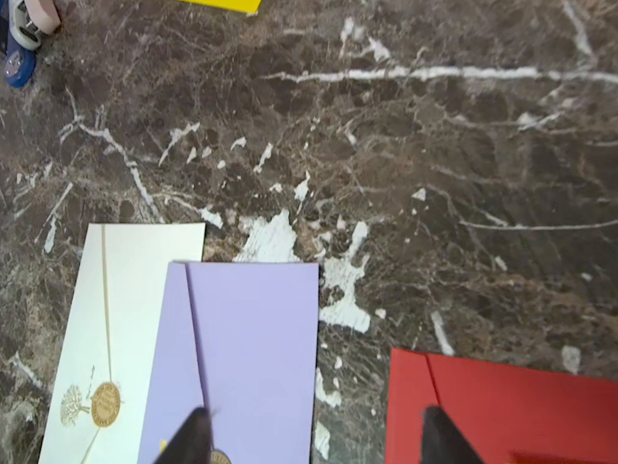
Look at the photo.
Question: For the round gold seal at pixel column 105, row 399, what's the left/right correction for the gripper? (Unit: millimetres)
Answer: left by 137 mm

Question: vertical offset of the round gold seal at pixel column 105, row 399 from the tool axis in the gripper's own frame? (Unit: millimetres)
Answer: down by 139 mm

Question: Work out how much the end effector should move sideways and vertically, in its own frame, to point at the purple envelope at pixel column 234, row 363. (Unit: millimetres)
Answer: left by 47 mm and down by 97 mm

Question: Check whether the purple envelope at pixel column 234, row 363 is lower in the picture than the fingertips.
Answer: no

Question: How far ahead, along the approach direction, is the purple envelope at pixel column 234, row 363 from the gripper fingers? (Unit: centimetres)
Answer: approximately 10.9 cm

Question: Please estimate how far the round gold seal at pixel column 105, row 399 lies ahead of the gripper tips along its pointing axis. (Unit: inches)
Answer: approximately 4.7 in

